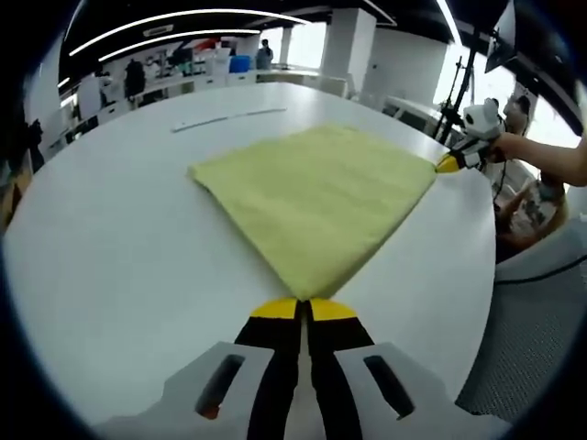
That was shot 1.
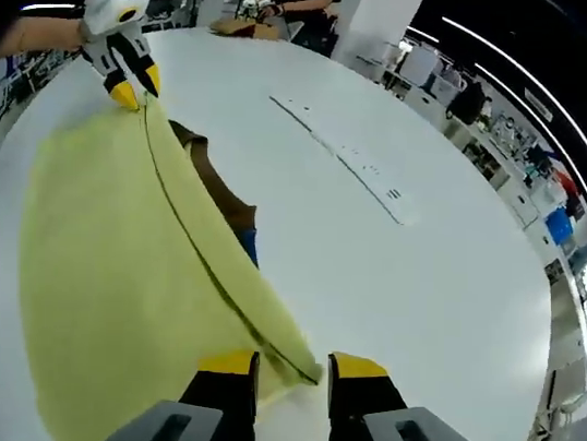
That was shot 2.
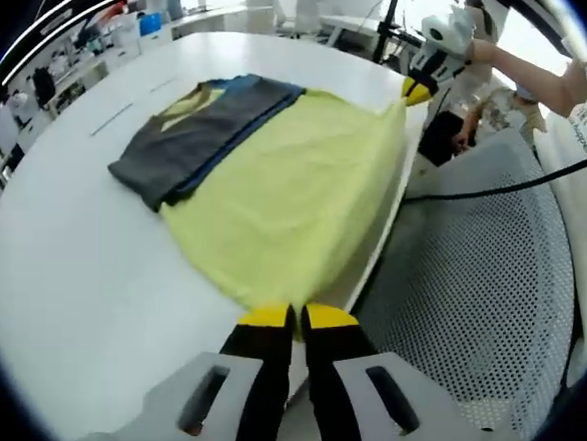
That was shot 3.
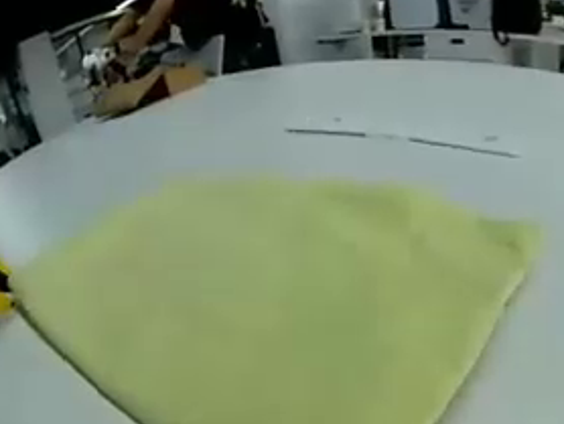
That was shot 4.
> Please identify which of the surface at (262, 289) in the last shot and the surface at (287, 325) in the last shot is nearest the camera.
the surface at (287, 325) in the last shot
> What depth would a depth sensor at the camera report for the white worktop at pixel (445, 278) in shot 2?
210 millimeters
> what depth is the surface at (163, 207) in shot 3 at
207 millimeters
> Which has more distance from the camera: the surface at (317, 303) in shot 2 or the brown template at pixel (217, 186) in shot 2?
the brown template at pixel (217, 186) in shot 2
